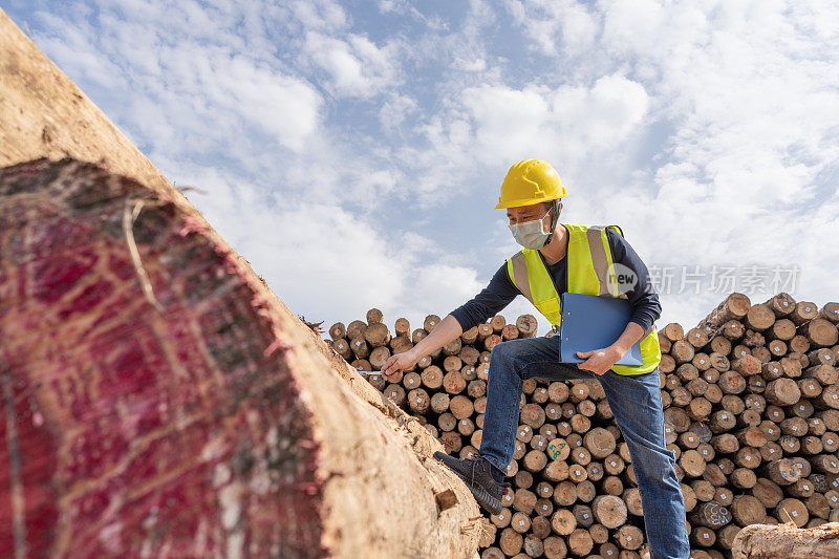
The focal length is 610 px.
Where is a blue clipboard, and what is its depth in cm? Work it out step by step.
Location: (594, 326)
Opposite edges: (562, 319), (640, 340)
Size in pixels = sqrt((640 - 562)**2 + (340 - 319)**2) = 81 px
Real size ~ 25.9 cm
Depth = focal length * real size / size in pixels = 610 * 25.9 / 81 = 195.0 cm
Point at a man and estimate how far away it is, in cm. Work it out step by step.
Location: (540, 355)
Opposite edges: (509, 172), (650, 556)
Size in pixels = sqrt((650 - 509)**2 + (556 - 172)**2) = 409 px
Real size ~ 134.6 cm
Depth = focal length * real size / size in pixels = 610 * 134.6 / 409 = 200.7 cm
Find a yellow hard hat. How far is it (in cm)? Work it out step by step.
Location: (530, 185)
Opposite edges: (498, 196), (558, 176)
Size in pixels = sqrt((558 - 498)**2 + (196 - 176)**2) = 63 px
Real size ~ 20.8 cm
Depth = focal length * real size / size in pixels = 610 * 20.8 / 63 = 201.4 cm
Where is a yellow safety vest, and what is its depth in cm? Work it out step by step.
Location: (579, 281)
Opposite edges: (524, 249), (661, 356)
Size in pixels = sqrt((661 - 524)**2 + (356 - 249)**2) = 174 px
Real size ~ 58.0 cm
Depth = focal length * real size / size in pixels = 610 * 58.0 / 174 = 203.3 cm
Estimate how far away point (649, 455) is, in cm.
190.9
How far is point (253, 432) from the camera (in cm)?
79.1
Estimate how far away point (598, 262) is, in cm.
201.9
